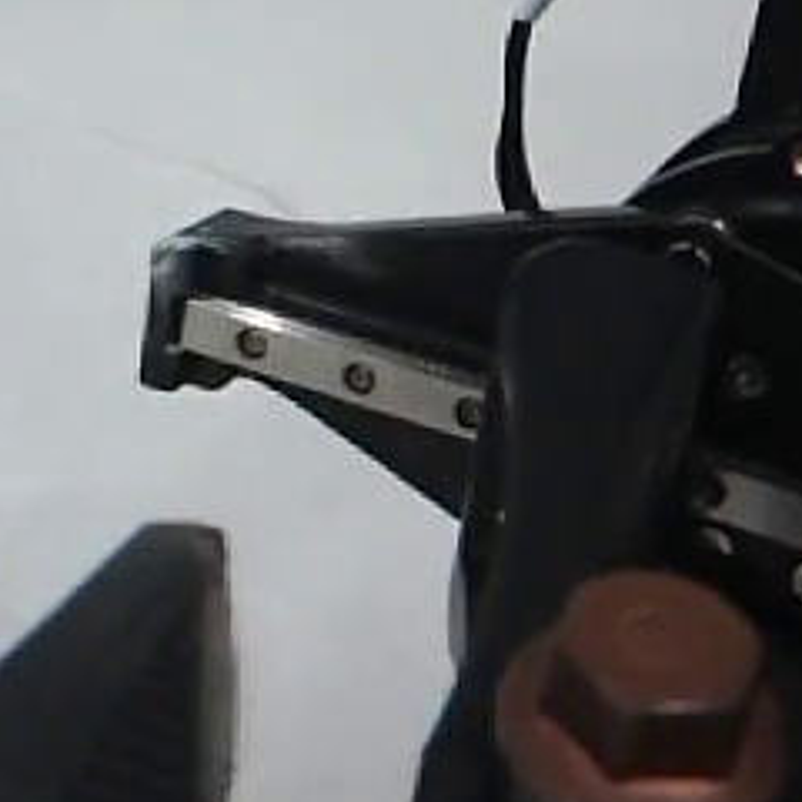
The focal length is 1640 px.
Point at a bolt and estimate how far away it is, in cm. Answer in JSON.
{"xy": [656, 663], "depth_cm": 11.1}
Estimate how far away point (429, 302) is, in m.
0.20
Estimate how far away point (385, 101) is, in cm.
69.9
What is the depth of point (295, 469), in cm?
64.0
